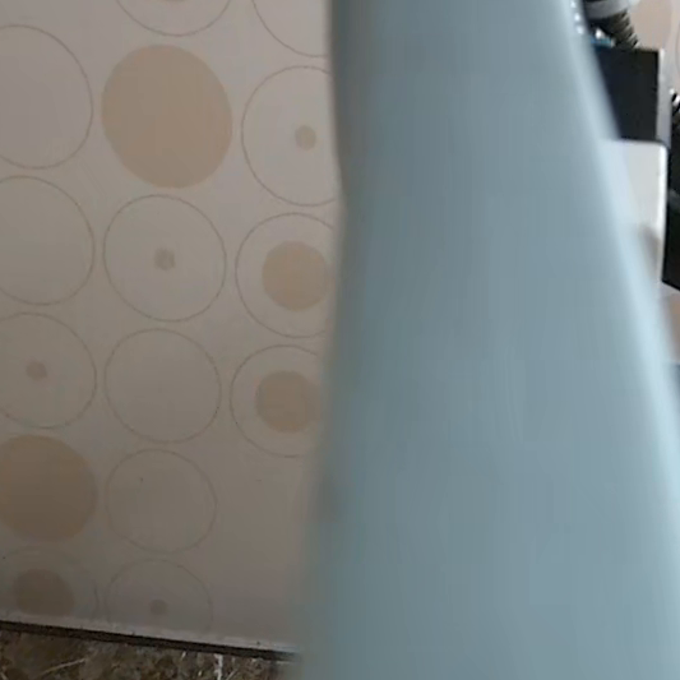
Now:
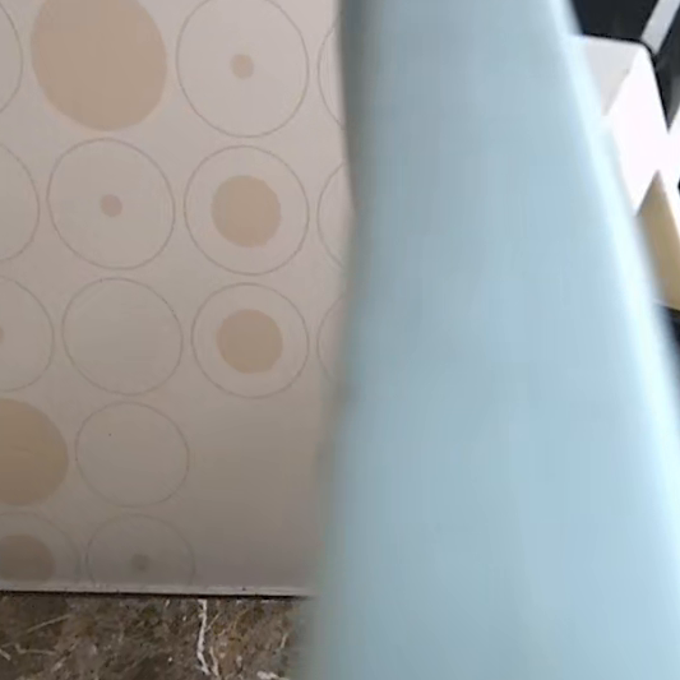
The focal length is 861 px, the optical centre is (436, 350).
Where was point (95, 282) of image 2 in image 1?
[141, 331]
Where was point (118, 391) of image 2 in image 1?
[153, 438]
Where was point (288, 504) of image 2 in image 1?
[310, 564]
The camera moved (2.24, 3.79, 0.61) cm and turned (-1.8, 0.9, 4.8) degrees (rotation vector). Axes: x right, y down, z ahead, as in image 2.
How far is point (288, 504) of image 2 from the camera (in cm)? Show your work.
Same point in image 1: (310, 564)
Lens distortion: small, but non-square pixels can throw off triangulation
Depth by eye: about 82.7 cm
